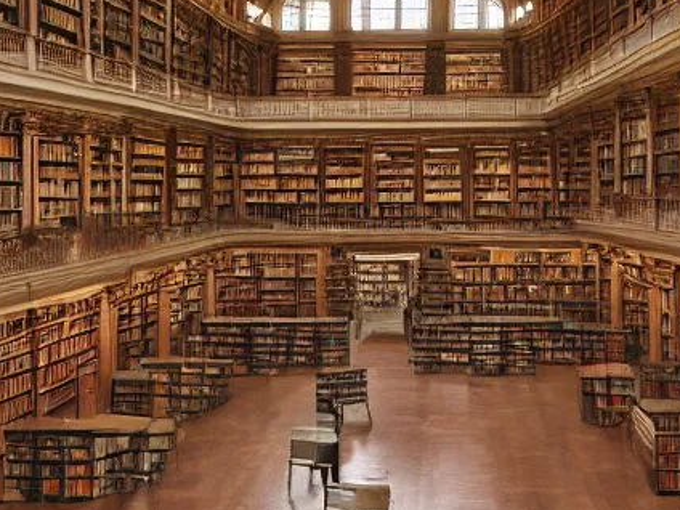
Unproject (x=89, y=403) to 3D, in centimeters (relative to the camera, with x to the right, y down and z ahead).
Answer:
(-292, 172, 935)

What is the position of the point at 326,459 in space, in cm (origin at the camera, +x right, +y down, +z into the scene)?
(-12, 173, 691)

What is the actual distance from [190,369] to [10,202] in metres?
2.87

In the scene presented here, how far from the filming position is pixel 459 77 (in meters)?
17.7

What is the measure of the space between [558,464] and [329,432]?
88.8 inches

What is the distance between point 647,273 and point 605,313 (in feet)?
8.10

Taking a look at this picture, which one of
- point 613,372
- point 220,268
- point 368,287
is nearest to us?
point 613,372

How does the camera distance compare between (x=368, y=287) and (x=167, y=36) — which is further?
(x=368, y=287)

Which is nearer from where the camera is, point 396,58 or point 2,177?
point 2,177

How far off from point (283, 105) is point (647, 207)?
768 centimetres

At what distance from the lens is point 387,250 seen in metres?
14.9

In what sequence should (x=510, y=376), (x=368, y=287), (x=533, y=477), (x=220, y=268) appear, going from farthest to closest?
(x=368, y=287) > (x=220, y=268) > (x=510, y=376) > (x=533, y=477)

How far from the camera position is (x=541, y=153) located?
1549 cm

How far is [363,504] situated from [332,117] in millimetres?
10247

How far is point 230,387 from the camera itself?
10862mm

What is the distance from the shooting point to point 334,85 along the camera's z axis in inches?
701

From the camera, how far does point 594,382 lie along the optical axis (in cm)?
902

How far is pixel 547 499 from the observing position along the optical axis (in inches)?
270

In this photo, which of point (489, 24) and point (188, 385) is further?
point (489, 24)

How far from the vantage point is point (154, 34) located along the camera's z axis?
12756 mm

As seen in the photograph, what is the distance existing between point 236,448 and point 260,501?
147 centimetres

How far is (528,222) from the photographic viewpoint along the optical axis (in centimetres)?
1493

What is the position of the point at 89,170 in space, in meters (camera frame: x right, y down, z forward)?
(-3.22, -1.08, 10.16)
